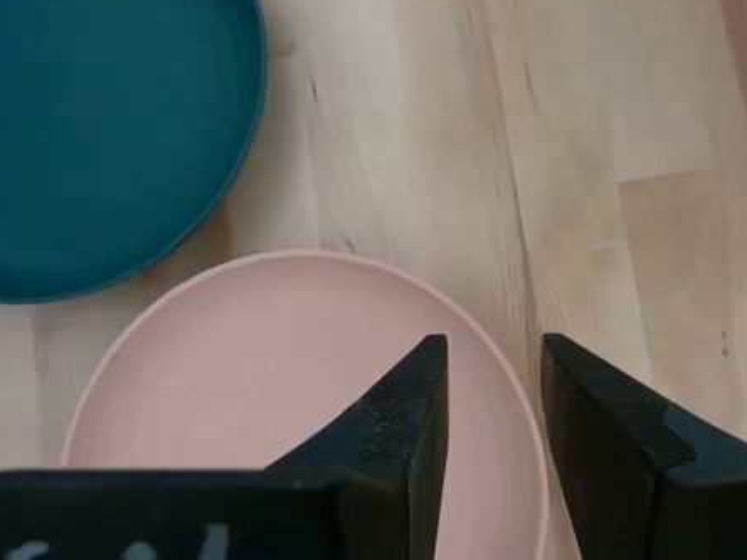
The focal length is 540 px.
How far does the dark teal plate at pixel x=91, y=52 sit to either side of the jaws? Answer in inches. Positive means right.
-7.1

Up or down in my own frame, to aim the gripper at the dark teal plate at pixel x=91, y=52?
up

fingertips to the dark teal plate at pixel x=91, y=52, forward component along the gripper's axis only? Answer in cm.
17.5

